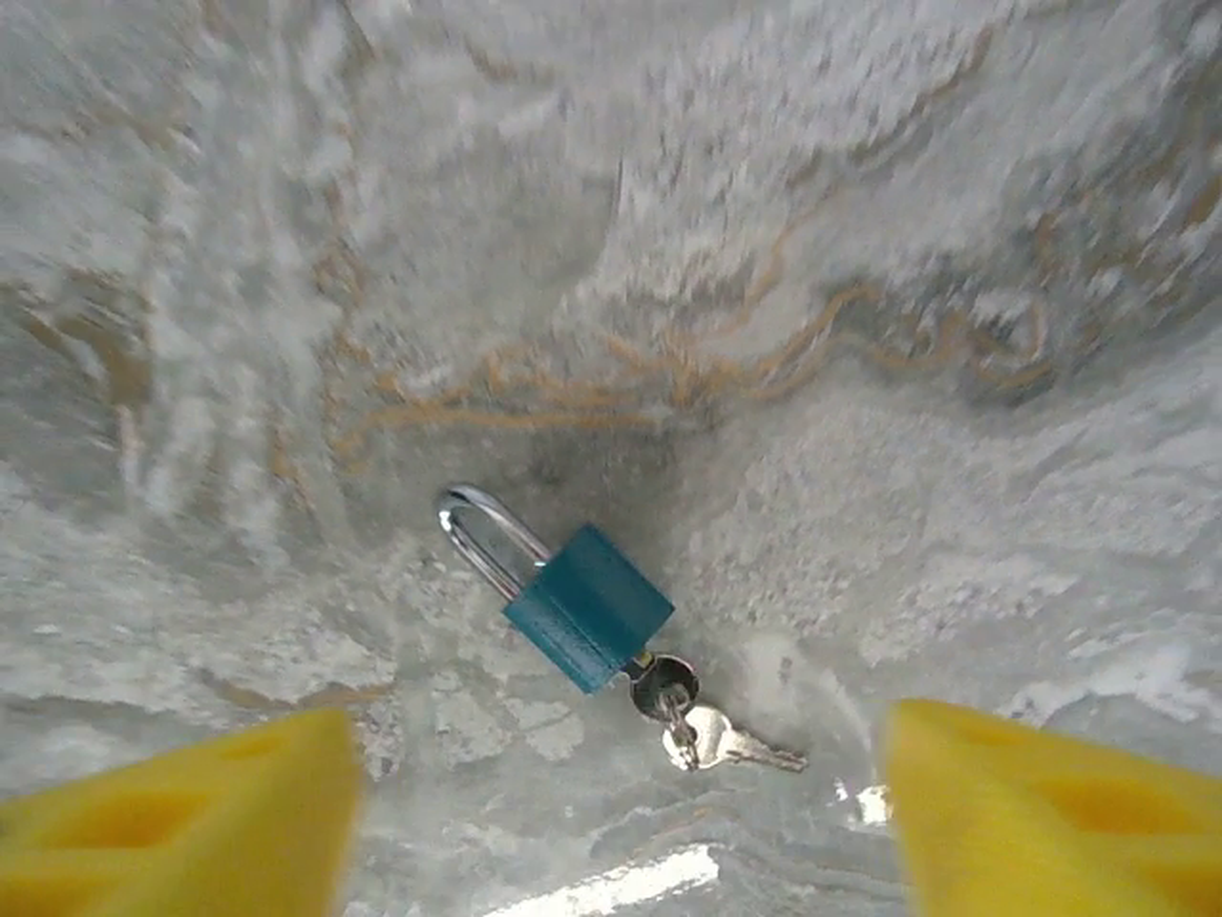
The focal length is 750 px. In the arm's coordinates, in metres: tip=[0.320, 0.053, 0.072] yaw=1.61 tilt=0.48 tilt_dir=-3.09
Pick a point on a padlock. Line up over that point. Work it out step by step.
Padlock: at (587, 608)
Where the gripper would land: (622, 659)
Gap right in the picture ≈ -0.007 m
Gap up in the picture ≈ 0.010 m
Picture right, in the arm's axes = (cos(yaw), sin(yaw)) = (cos(1.61), sin(1.61)) = (-0.039, 0.999)
Picture up, in the arm's axes = (-sin(yaw), cos(yaw)) = (-0.999, -0.039)
Move = gap right * picture right + gap up * picture up = -0.007 * (-0.039, 0.999) + 0.010 * (-0.999, -0.039) = (-0.010, -0.007) m
Goal = tip + move = (0.320, 0.053) + (-0.010, -0.007) = (0.310, 0.046) m
Distance to move = sqrt((-0.010)^2 + (-0.007)^2) = 0.012 m
Already lined up (within 0.02 m)? 0.012 < 0.02, so yes
